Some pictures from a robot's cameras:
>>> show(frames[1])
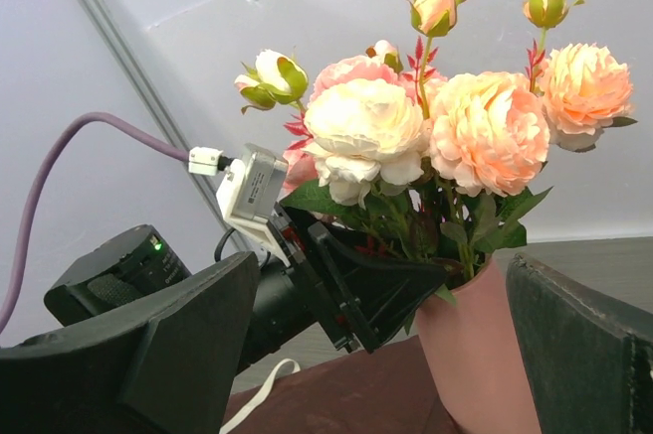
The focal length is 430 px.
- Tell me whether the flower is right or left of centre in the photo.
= right
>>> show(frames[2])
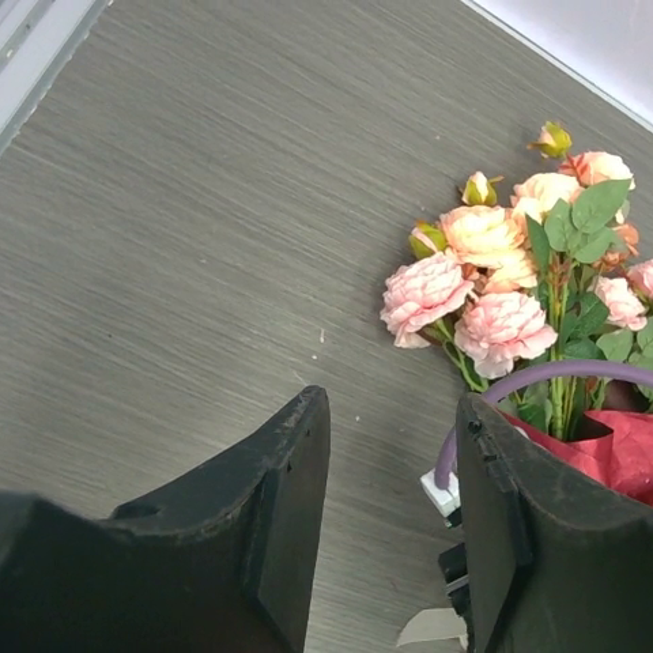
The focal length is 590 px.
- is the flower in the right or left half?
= right
